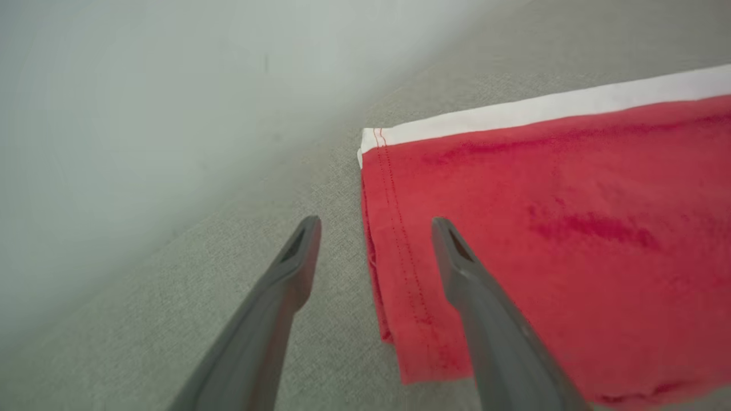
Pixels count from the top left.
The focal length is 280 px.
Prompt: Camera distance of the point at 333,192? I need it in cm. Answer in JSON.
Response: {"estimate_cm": 18.9}

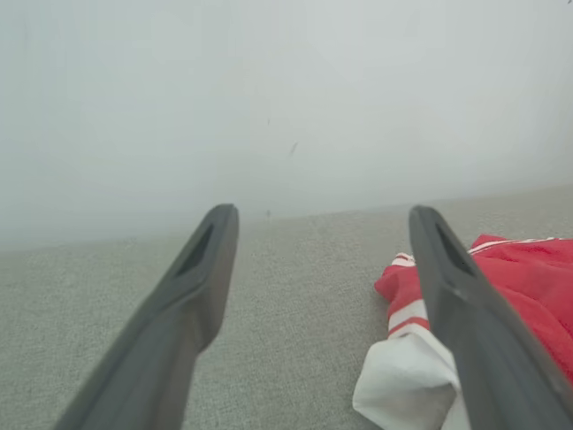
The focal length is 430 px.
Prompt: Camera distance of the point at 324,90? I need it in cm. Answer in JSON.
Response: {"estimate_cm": 50.5}

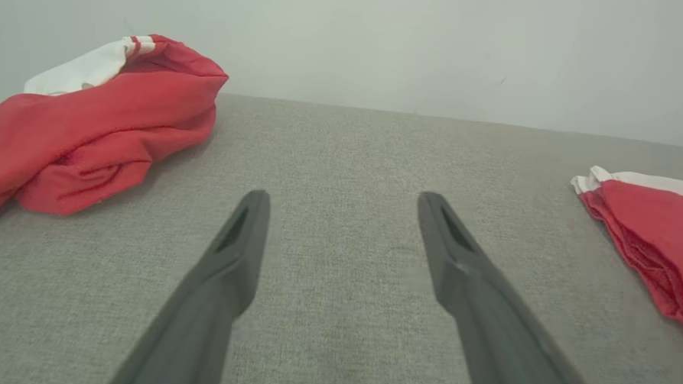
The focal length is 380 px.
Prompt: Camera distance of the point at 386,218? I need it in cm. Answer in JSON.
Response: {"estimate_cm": 25.6}

